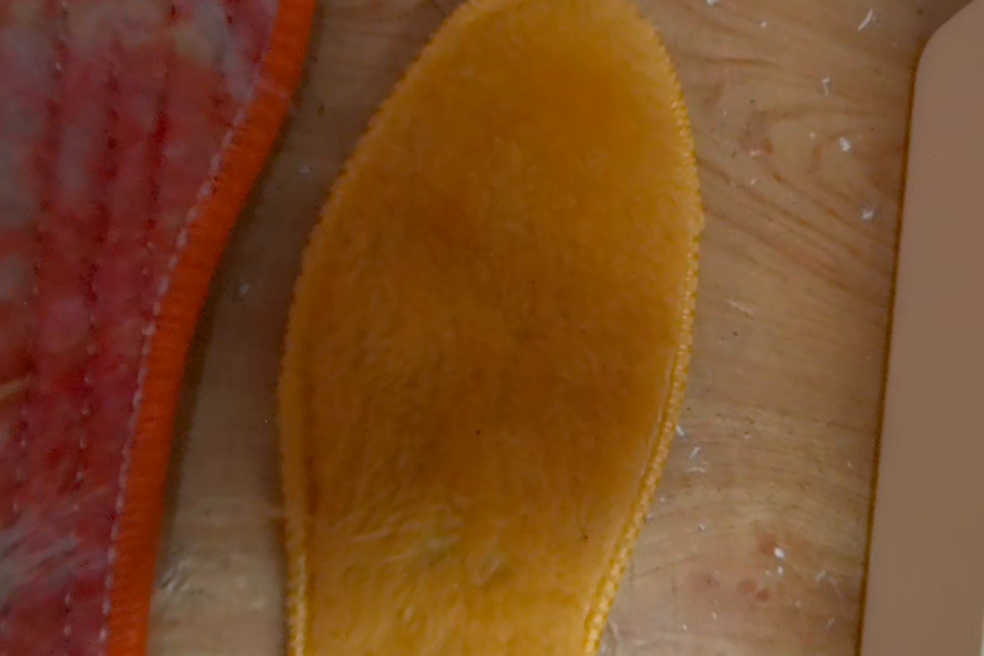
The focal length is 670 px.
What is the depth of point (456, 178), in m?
0.134
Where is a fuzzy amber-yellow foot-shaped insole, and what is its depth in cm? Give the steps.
Pixel: (487, 348)
Edge pixels: (282, 436), (650, 496)
Span in the image = sqrt((650 - 282)^2 + (496 - 436)^2) = 373 px
Real span: about 7.6 cm
Depth = focal length * real span / span in the image = 670 * 7.6 / 373 = 13.7 cm
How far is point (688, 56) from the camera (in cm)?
15.6
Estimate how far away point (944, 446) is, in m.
0.151
